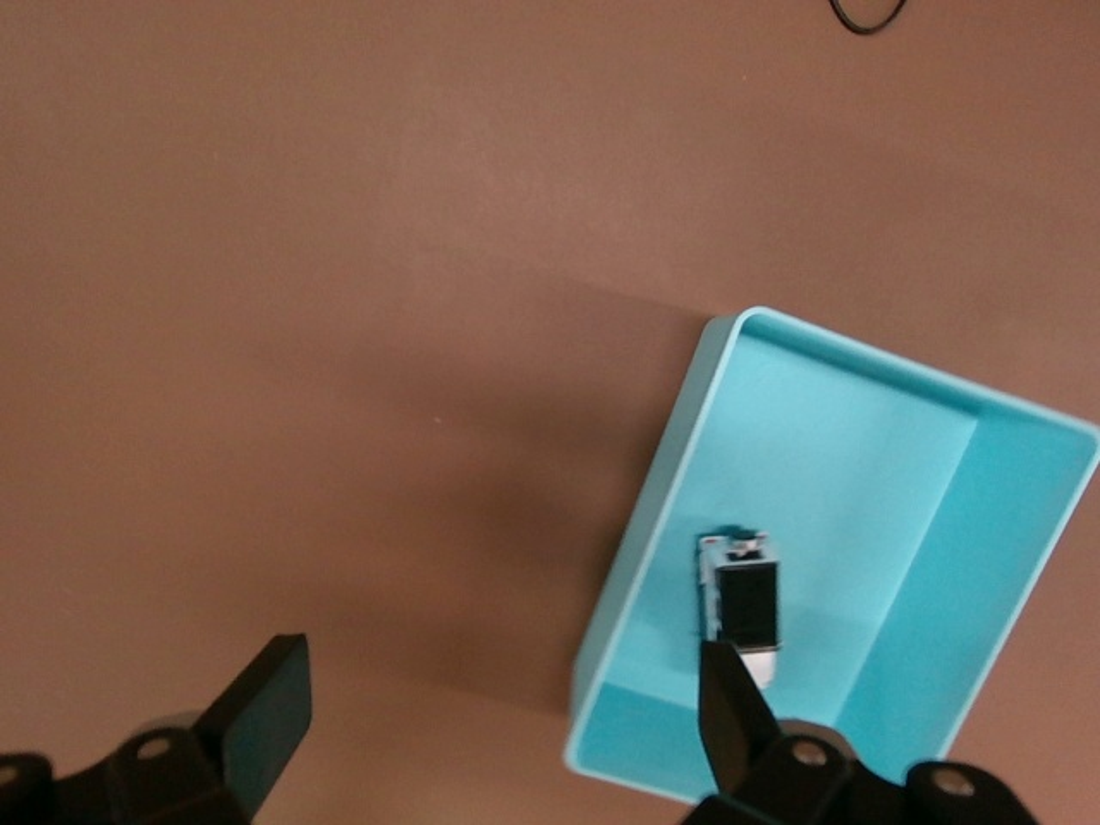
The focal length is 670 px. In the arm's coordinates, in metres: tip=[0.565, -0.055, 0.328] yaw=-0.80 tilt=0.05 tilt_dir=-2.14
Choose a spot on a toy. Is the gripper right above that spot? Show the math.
Toy: at (745, 593)
Spot straight below the gripper: (529, 421)
Gap right in the image ≈ 0.148 m
Gap up in the image ≈ -0.116 m
Image right, in the arm's axes = (cos(yaw), sin(yaw)) = (cos(-0.80), sin(-0.80)) = (0.697, -0.717)
Image up, in the arm's axes = (-sin(yaw), cos(yaw)) = (0.717, 0.697)
Move = gap right · image right + gap up · image up = 0.148 · (0.697, -0.717) + (-0.116) · (0.717, 0.697) = (0.020, -0.187) m
New position = tip + move = (0.565, -0.055) + (0.020, -0.187) = (0.585, -0.242) m
Distance to move = √(0.020² + (-0.187)²) = 0.188 m
Lined up (within 0.02 m)? 0.188 ≥ 0.02, so no
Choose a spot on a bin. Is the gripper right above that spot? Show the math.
Bin: at (808, 413)
Spot straight below the gripper: (529, 421)
Gap right in the image ≈ 0.205 m
Gap up in the image ≈ 0.003 m
Image right, in the arm's axes = (cos(yaw), sin(yaw)) = (cos(-0.80), sin(-0.80)) = (0.697, -0.717)
Image up, in the arm's axes = (-sin(yaw), cos(yaw)) = (0.717, 0.697)
Move = gap right · image right + gap up · image up = 0.205 · (0.697, -0.717) + 0.003 · (0.717, 0.697) = (0.145, -0.145) m
New position = tip + move = (0.565, -0.055) + (0.145, -0.145) = (0.710, -0.200) m
Distance to move = √(0.145² + (-0.145)²) = 0.205 m
Lined up (within 0.02 m)? 0.205 ≥ 0.02, so no
